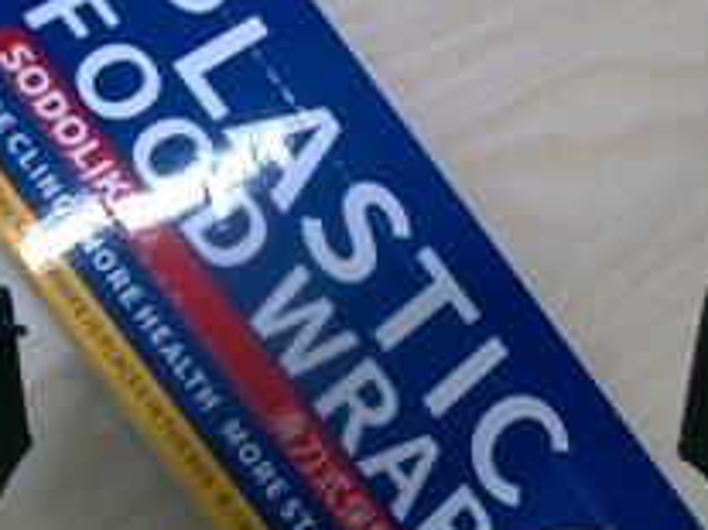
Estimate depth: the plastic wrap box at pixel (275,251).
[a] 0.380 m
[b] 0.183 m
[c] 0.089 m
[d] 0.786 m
[c]
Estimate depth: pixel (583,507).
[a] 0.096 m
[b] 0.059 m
[a]
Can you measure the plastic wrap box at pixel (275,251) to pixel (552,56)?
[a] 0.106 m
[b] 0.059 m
[a]
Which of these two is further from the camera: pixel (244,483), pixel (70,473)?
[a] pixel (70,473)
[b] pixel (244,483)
[a]
